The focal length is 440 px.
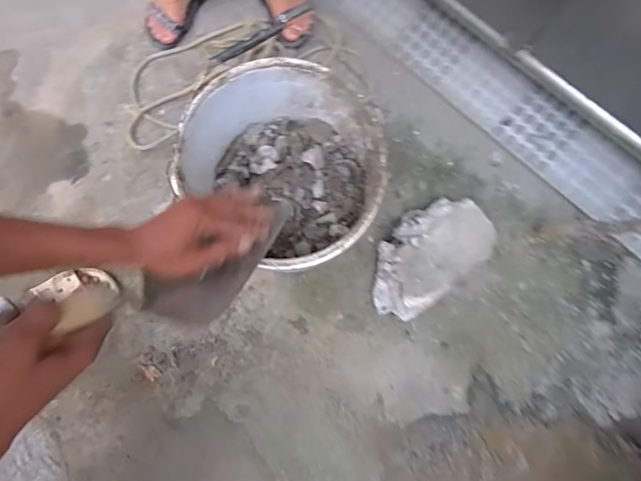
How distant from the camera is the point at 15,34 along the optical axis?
1.009 m

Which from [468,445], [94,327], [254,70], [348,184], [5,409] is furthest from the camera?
[468,445]

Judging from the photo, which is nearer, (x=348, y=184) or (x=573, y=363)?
(x=348, y=184)

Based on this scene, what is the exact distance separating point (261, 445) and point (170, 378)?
22.5cm

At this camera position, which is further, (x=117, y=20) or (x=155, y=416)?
(x=117, y=20)

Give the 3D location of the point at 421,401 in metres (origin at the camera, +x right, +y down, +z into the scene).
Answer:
(0.204, 0.324, 0.887)

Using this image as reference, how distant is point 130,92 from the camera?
3.262ft

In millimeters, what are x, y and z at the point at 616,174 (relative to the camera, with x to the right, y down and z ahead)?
(613, -136, 915)

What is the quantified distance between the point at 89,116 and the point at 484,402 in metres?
1.046

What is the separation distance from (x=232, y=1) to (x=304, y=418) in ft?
3.057

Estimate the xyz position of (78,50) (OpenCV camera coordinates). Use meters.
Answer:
(-0.555, -0.436, 1.012)

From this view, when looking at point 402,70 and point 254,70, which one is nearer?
point 254,70

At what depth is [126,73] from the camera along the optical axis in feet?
3.304

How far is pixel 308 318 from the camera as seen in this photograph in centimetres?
91.8

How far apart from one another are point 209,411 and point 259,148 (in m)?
0.526

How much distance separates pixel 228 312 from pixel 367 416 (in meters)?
0.349

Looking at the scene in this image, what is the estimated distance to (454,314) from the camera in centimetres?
91.3

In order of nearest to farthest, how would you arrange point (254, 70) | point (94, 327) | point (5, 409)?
point (5, 409) < point (94, 327) < point (254, 70)

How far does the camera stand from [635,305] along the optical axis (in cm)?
92.2

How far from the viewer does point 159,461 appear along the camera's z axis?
857 mm

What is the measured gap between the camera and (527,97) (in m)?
0.946

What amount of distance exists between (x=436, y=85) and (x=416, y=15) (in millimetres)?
166

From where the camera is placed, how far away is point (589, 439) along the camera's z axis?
874mm
